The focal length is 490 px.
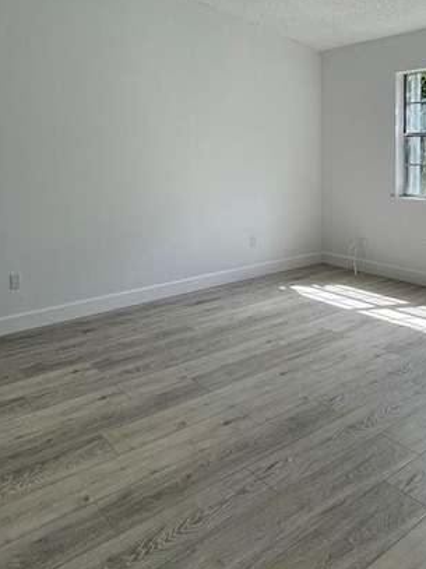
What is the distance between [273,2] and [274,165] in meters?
1.59

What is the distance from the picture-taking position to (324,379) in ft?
9.40

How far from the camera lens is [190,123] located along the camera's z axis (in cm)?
412

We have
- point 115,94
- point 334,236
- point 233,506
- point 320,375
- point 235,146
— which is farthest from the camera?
point 334,236

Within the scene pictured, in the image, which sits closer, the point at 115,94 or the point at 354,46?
the point at 115,94

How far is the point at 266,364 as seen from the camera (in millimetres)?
3074

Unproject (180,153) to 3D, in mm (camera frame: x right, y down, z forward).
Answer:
(-281, -1182, 4130)

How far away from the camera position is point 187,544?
6.00 ft

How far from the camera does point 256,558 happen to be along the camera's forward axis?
1.77 meters

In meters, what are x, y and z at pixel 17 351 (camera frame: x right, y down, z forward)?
(-1.26, 0.38, 3.33)

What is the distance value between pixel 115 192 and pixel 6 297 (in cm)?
110

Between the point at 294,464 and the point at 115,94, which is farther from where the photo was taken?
the point at 115,94

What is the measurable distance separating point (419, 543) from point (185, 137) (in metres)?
3.28

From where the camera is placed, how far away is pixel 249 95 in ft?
14.5

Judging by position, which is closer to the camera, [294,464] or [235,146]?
[294,464]

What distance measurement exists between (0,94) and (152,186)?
53.8 inches

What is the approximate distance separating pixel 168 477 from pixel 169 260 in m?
2.40

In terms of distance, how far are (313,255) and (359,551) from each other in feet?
12.7

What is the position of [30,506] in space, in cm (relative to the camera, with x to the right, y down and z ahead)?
(-67, 78, 201)

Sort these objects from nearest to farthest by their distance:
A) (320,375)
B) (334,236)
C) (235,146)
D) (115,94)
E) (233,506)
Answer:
(233,506) < (320,375) < (115,94) < (235,146) < (334,236)

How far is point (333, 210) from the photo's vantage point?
5.22 meters

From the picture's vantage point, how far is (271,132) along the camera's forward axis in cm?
468

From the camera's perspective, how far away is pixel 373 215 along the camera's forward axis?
15.8ft
